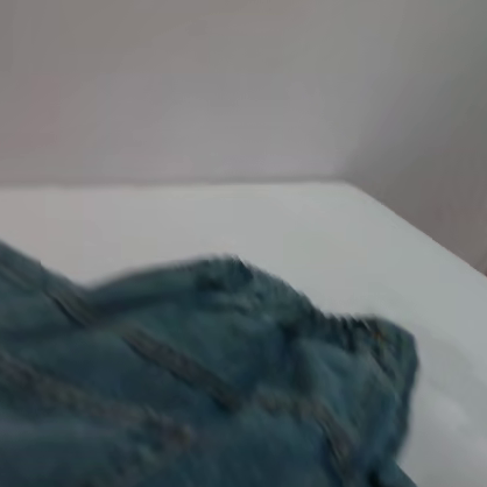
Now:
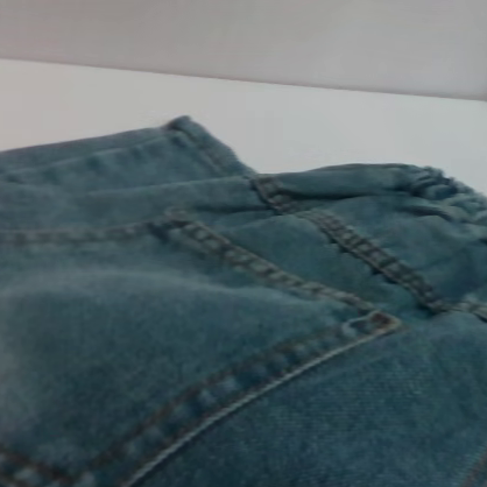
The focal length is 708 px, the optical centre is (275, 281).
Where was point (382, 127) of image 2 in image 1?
[217, 210]
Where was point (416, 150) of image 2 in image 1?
[249, 229]
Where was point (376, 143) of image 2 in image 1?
[208, 226]
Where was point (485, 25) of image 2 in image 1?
[311, 111]
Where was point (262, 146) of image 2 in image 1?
[83, 238]
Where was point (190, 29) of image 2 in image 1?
[6, 135]
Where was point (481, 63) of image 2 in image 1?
[316, 145]
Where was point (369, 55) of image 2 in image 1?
[200, 145]
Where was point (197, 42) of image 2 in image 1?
[16, 146]
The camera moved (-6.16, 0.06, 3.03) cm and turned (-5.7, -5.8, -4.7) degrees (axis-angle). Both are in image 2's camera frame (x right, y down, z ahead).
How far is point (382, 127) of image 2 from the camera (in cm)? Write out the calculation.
In image 1: (217, 210)
Lens distortion: small
With the camera's turn undone = (217, 210) rotated by (5.7, 5.8, 4.7) degrees = (297, 137)
Parallax in x = 297 - 382 = -85 px
Pixels from centre = 297 - 275 = 22 px
Depth = (focal length · move right - pixels from centre · move ahead) / parallax = (708 · (-6.16) - 22 · 3.03) / (-85) = (-4361.28 - 66.66) / (-85) = -4427.94 / (-85) = 52.1 cm
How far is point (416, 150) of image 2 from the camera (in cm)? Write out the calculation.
In image 1: (249, 229)
Lens distortion: small
With the camera's turn undone = (249, 229) rotated by (5.7, 5.8, 4.7) degrees = (328, 158)
Parallax in x = 328 - 416 = -88 px
Pixels from centre = 328 - 275 = 53 px
Depth = (focal length · move right - pixels from centre · move ahead) / parallax = (708 · (-6.16) - 53 · 3.03) / (-88) = (-4361.28 - 160.59) / (-88) = -4521.87 / (-88) = 51.4 cm
